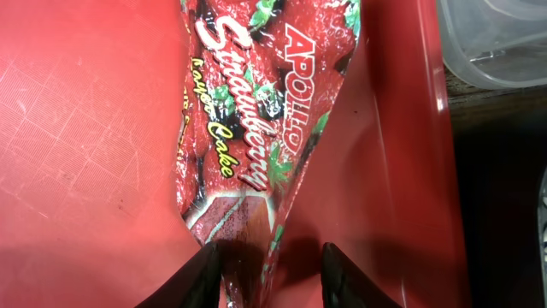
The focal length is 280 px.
**Before approaching the small red printed snack wrapper at x=272, y=46, how far must I move horizontally and vertically to be lined up? Answer in a sentence.**
To center the small red printed snack wrapper at x=272, y=46 on the tool axis, the gripper moves 0.1 centimetres right and 6.6 centimetres up.

